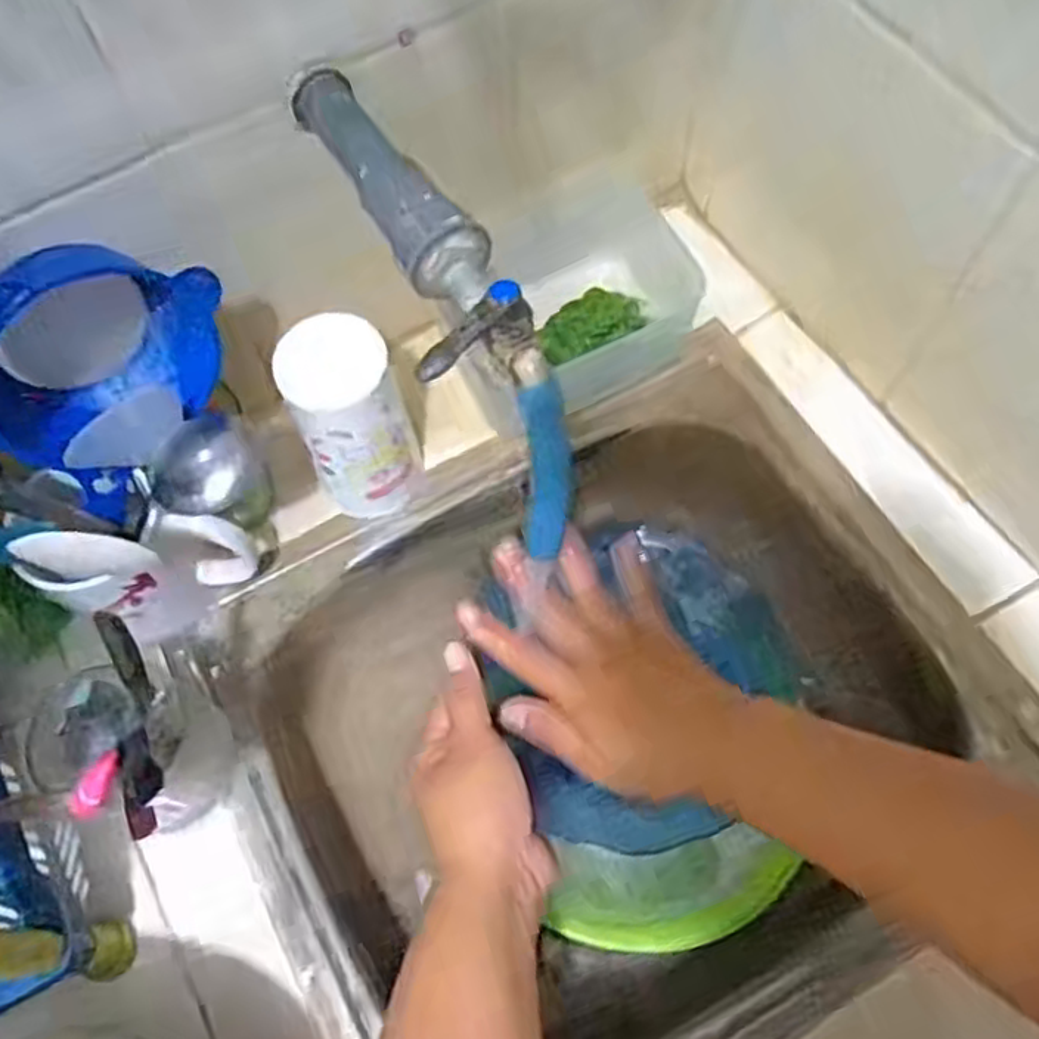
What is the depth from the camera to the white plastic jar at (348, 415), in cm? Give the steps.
Opposite edges: (314, 315), (381, 517)
Physical span parallel to the image plane ≈ 12.9 cm
Span in the image = √((381 - 314)² + (517 - 315)²) = 213 px
Focal length ≈ 900 px
Distance from the camera = focal length · physical span / span in the image = 900 · 12.9 / 213 = 54.5 cm
